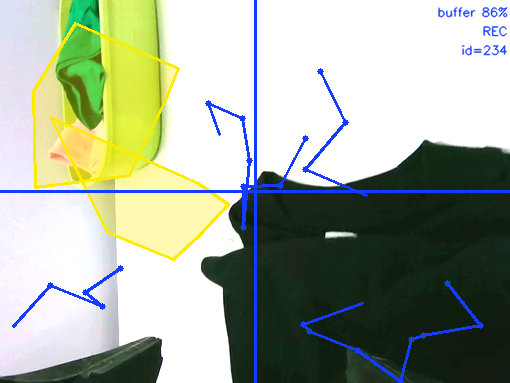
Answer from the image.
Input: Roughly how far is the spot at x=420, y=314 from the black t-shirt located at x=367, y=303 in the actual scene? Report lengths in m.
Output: 0.028
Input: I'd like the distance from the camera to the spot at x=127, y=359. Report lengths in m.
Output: 0.094
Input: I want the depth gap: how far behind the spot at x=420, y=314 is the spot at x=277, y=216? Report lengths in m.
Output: 0.092
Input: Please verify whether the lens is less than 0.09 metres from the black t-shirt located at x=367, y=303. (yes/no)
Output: no
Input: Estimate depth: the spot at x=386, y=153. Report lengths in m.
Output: 0.177
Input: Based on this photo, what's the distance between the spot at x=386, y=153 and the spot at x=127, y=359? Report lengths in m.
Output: 0.158
